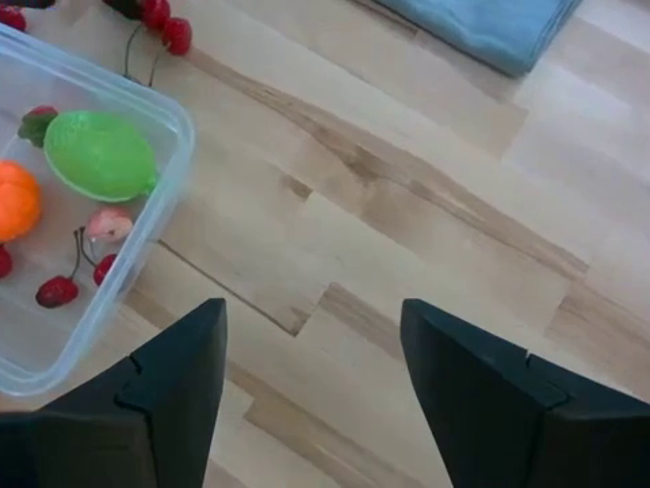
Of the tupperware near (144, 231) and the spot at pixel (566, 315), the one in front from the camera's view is the tupperware near (144, 231).
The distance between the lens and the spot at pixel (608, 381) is 28.7 cm.
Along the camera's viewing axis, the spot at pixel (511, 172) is 31.2 cm out.
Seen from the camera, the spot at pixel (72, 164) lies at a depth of 24.4 cm.
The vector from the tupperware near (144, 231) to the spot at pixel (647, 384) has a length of 31.2 cm.
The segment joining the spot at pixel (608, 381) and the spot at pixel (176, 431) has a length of 30.1 cm.
